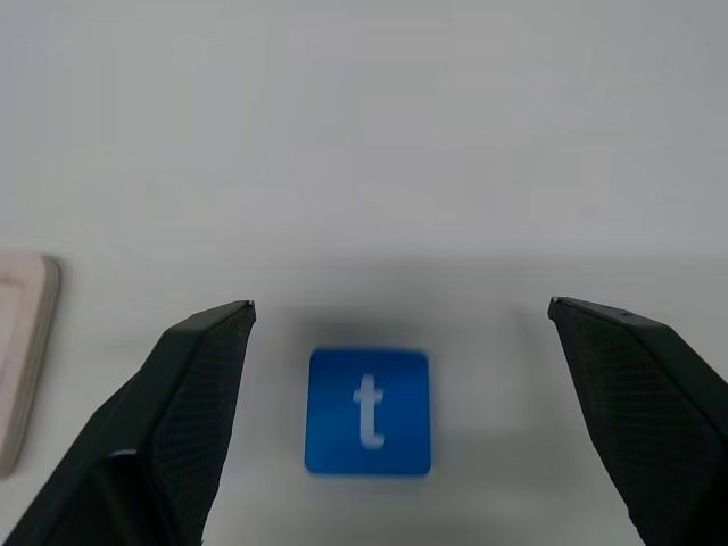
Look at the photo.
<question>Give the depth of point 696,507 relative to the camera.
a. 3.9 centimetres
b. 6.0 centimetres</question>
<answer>b</answer>
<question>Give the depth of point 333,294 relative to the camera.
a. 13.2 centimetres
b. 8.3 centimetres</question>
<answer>a</answer>
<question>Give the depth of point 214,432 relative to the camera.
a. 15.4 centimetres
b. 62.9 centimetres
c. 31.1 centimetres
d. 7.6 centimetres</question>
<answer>d</answer>
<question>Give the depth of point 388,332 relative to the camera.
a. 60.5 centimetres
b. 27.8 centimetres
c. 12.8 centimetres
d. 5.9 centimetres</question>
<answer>c</answer>
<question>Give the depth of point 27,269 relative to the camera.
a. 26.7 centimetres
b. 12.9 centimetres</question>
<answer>b</answer>
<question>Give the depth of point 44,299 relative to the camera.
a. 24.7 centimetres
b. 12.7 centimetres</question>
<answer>b</answer>
